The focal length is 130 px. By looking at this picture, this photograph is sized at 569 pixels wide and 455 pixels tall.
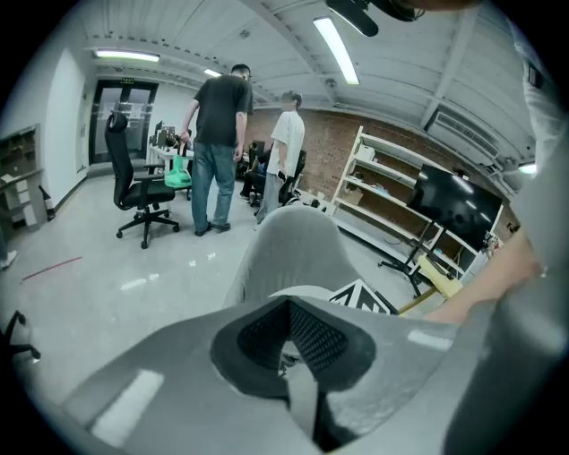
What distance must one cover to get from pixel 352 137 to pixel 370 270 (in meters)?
2.66

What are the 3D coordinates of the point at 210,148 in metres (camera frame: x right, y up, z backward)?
(-0.650, 0.695, -1.001)

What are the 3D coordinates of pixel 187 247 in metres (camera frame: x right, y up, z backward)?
(-0.889, -0.184, -1.085)

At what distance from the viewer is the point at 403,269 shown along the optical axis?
1.69 m

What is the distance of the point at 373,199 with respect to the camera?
93.90 inches

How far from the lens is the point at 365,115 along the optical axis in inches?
80.47

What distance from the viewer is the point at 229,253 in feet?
3.96

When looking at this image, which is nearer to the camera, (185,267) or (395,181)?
(185,267)

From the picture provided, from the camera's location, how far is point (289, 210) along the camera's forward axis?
1.100 feet

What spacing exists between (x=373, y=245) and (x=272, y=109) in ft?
14.93

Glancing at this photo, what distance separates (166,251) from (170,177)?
0.62 m

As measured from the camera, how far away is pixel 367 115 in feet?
6.58

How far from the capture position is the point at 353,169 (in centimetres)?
248.5

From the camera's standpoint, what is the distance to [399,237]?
2.23m

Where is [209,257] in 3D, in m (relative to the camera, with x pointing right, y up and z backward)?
(-0.660, -0.263, -1.085)

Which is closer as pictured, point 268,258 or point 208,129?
point 268,258

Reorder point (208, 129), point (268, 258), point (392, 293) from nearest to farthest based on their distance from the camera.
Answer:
point (268, 258) → point (208, 129) → point (392, 293)

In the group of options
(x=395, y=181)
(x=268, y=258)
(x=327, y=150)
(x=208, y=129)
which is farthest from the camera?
(x=327, y=150)

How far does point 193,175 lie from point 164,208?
0.87 meters

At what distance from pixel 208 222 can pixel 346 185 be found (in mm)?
2408

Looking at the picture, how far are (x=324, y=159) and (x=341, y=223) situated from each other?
5.156 ft

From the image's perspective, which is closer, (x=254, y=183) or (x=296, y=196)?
(x=254, y=183)

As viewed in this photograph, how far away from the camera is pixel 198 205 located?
3.880 feet
